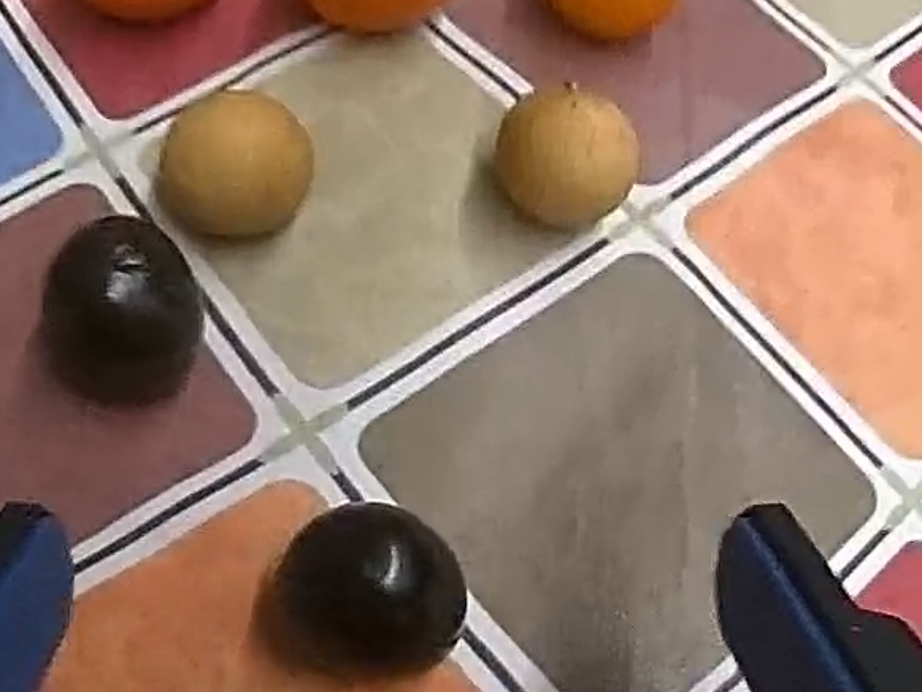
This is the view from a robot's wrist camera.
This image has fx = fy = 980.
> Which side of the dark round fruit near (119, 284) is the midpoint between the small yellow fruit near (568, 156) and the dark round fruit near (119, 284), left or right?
Right
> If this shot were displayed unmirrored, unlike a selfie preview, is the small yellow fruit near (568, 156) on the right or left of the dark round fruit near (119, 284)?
Right
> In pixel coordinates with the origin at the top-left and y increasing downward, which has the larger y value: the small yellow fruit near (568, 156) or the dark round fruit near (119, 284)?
The dark round fruit
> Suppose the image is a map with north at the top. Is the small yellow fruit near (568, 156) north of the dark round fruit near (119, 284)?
Yes
